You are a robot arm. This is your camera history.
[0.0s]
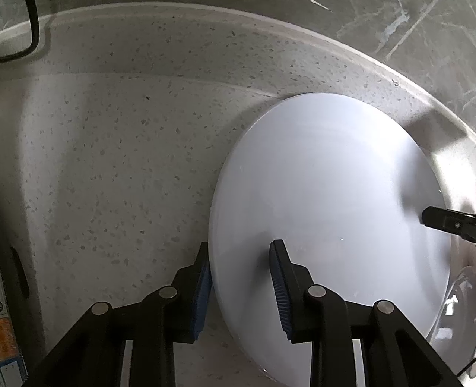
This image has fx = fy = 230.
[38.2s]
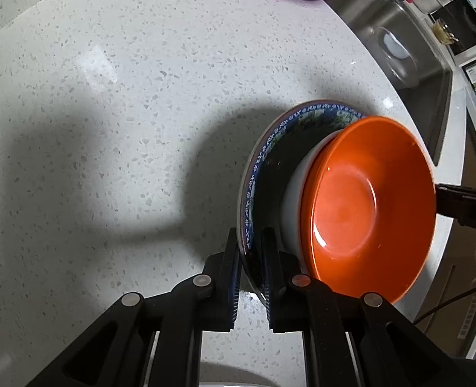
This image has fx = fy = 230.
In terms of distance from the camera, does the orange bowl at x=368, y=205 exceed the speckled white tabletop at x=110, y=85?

Yes

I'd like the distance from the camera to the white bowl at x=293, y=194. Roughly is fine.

109 millimetres

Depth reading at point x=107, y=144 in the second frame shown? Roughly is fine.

109 millimetres

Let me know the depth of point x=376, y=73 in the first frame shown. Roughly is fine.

153 millimetres

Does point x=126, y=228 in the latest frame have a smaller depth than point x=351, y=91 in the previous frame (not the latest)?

Yes

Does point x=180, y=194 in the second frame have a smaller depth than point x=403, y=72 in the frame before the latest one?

Yes

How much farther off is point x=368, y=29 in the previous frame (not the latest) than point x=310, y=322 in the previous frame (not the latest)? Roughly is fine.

63 millimetres

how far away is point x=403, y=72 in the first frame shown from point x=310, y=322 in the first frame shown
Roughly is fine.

218 millimetres

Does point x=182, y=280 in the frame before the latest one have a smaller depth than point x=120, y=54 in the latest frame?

Yes

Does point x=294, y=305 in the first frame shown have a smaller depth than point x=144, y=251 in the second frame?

Yes

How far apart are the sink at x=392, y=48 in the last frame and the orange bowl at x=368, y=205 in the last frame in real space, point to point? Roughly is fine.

913 millimetres

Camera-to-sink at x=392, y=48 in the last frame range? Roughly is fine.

633 millimetres

